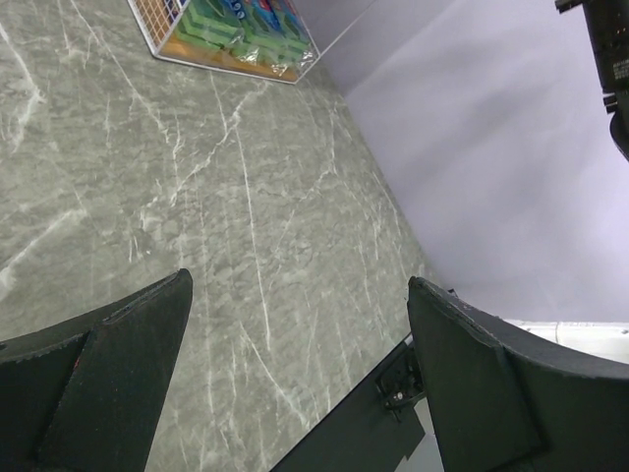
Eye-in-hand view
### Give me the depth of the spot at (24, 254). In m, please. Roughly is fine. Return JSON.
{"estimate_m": 0.32}

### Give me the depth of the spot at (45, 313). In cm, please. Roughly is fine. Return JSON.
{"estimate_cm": 31}

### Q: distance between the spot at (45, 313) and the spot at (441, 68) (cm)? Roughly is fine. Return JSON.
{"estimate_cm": 78}

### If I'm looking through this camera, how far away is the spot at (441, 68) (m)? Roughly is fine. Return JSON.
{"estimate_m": 0.77}

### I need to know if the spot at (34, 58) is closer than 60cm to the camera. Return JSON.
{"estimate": true}

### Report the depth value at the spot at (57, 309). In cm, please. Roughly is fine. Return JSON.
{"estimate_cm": 32}

